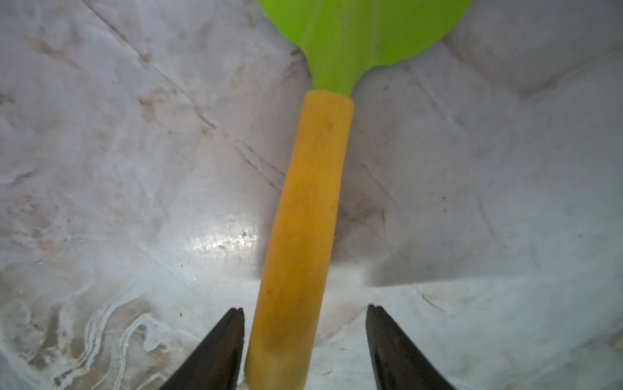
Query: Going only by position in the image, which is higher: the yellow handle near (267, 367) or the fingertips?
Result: the fingertips
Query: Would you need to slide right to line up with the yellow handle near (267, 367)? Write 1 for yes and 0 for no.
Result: 0
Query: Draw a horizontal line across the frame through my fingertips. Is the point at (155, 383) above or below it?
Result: below
